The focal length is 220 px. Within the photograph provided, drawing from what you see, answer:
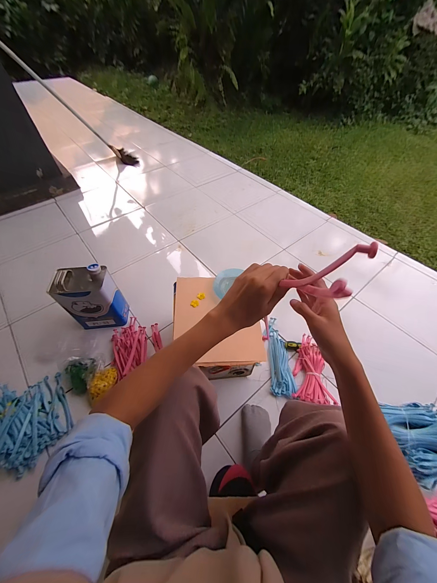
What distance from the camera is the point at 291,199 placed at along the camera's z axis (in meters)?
1.34

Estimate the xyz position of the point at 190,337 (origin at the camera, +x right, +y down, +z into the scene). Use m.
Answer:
(-0.040, 0.066, 0.313)

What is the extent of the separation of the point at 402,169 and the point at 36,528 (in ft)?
9.76

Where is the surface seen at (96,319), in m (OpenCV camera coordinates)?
(-0.437, 0.102, 0.779)

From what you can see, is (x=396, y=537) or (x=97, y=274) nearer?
(x=396, y=537)

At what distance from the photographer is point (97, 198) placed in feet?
5.48

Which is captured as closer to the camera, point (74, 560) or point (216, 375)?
point (74, 560)

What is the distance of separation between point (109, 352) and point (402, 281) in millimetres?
1363

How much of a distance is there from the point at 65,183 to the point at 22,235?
40.3cm

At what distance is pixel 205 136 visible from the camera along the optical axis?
7.743 feet

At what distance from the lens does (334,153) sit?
2189 mm

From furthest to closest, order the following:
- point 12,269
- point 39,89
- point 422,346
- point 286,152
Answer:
1. point 286,152
2. point 39,89
3. point 12,269
4. point 422,346

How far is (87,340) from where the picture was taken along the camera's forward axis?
30.99 inches

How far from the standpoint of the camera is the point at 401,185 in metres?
1.88

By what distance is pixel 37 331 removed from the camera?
2.687 ft

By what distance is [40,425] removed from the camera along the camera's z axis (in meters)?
0.61

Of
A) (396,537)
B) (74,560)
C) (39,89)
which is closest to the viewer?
(74,560)

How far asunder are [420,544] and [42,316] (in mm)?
1090

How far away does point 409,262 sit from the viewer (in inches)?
41.99

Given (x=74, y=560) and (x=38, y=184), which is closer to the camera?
(x=74, y=560)

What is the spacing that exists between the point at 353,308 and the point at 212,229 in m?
0.80

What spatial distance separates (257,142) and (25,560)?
2.80 metres

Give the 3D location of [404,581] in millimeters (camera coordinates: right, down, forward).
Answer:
(169, 264, 198)
